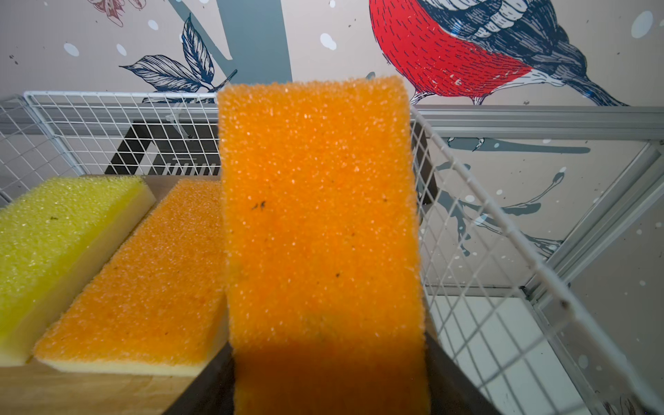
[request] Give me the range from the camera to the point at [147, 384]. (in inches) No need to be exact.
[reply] The point at [147, 384] sits about 4 in away.
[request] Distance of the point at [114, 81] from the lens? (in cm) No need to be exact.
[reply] I'd say 35 cm.
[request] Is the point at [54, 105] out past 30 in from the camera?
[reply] No.
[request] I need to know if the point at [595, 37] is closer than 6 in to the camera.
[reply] No.
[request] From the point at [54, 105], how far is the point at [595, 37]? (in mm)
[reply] About 744 mm, straight-line.
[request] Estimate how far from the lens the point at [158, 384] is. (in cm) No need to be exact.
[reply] About 10 cm.
